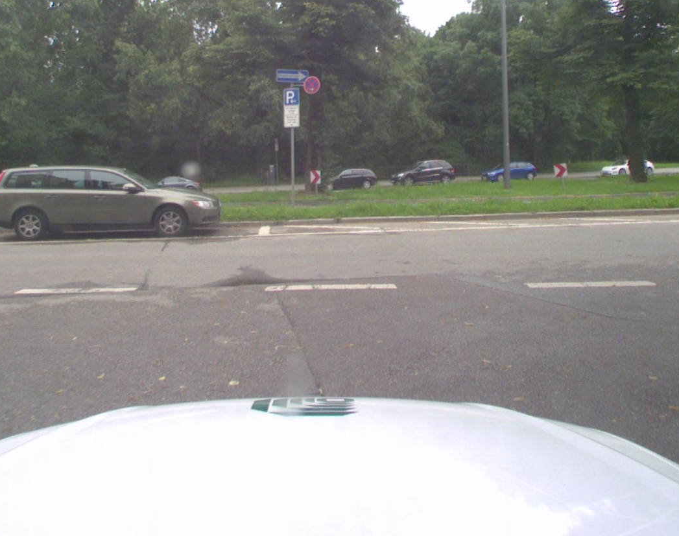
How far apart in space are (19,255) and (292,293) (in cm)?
641

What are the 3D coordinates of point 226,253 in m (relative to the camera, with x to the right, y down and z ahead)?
(-2.00, -0.27, 10.90)

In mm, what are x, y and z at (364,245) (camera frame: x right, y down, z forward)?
(429, -432, 11571)

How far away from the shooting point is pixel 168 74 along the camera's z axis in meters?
42.9

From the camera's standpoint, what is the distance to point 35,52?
45.0m

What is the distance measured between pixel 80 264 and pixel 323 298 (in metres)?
4.78

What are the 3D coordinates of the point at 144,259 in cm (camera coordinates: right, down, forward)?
(-320, -14, 1016)

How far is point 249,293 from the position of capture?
24.8 feet

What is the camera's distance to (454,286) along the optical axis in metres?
7.87

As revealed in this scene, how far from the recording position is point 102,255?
35.3 feet

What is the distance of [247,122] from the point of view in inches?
1856

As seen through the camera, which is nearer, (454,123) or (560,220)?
(560,220)

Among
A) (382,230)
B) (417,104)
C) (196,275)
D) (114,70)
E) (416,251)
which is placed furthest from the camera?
(417,104)

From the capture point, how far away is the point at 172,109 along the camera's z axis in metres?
42.2

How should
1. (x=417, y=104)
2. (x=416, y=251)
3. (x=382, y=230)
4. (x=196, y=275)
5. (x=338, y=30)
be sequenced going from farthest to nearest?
(x=417, y=104), (x=338, y=30), (x=382, y=230), (x=416, y=251), (x=196, y=275)

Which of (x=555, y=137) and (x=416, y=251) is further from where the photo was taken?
(x=555, y=137)

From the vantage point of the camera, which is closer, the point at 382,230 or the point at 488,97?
the point at 382,230

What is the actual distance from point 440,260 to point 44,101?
46234 mm

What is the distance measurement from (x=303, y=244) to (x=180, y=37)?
1954 inches

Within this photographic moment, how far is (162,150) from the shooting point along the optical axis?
5278 centimetres

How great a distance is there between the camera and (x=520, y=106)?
168 feet

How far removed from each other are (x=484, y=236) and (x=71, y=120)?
42216mm

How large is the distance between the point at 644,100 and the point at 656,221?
69.8ft
